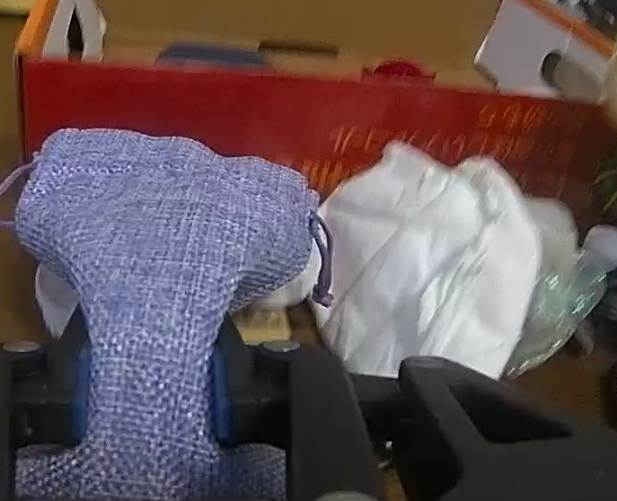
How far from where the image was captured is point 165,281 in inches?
5.02

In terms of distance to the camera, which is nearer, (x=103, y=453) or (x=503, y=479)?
(x=503, y=479)

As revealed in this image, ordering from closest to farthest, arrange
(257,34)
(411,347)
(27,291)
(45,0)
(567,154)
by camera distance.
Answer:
(411,347) < (27,291) < (45,0) < (567,154) < (257,34)

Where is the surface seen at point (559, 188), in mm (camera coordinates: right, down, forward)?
(120, -25, 303)

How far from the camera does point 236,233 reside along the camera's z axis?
0.464ft

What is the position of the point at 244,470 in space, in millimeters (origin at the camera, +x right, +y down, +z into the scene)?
(-9, 38, 111)

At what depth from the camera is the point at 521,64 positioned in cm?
45.8

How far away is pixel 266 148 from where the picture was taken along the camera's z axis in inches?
9.99

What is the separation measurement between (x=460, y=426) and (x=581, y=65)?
1.237 feet

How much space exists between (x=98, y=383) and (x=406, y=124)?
183 mm

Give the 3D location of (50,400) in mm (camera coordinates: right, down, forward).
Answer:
(-37, 23, 93)

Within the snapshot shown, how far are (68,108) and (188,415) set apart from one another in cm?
15.3

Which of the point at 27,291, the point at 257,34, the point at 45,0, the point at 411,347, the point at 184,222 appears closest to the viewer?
the point at 184,222

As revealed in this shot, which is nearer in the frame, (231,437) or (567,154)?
(231,437)

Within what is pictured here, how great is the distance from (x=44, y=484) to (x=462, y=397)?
67mm

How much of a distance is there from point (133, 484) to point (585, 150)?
259mm

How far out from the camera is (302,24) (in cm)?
45.9

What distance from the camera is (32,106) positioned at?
22.2cm

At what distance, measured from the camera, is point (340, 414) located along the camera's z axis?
0.288ft

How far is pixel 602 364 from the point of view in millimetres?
249

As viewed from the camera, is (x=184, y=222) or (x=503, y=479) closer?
(x=503, y=479)

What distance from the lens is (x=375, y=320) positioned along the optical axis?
211mm

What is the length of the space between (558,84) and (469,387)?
14.70 inches
